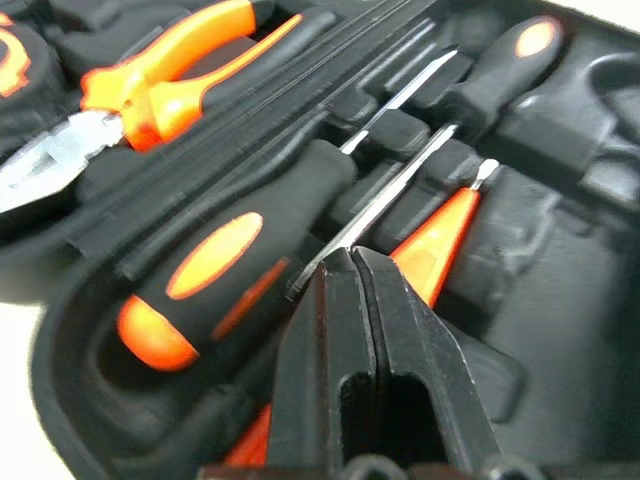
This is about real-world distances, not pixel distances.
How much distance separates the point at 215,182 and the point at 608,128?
136 millimetres

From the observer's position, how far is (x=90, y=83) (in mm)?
128

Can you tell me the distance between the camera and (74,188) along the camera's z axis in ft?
0.36

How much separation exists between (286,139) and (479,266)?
0.07 m

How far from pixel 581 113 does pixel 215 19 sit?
14.1cm

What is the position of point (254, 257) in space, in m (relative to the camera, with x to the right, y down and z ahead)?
(-0.017, 0.004, 0.100)

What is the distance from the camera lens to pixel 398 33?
0.520 ft

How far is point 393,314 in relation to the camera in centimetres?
6.5

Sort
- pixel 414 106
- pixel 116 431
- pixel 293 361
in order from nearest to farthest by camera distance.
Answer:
1. pixel 293 361
2. pixel 116 431
3. pixel 414 106

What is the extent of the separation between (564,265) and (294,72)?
0.362 feet

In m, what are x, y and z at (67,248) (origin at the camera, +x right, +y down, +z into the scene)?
(-0.063, 0.002, 0.097)

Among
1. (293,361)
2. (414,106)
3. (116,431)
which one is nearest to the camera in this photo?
(293,361)

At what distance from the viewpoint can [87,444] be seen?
2.94 inches

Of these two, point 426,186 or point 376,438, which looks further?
point 426,186

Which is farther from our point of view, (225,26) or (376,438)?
(225,26)

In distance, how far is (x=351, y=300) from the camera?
68mm

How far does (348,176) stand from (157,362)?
0.07 meters

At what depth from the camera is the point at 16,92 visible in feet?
0.40

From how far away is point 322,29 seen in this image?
6.09 inches

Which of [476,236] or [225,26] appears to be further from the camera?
[225,26]

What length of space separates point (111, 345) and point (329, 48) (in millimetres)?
122

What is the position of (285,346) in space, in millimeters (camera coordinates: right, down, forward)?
(-6, 17, 65)

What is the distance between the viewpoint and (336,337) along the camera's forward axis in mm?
61
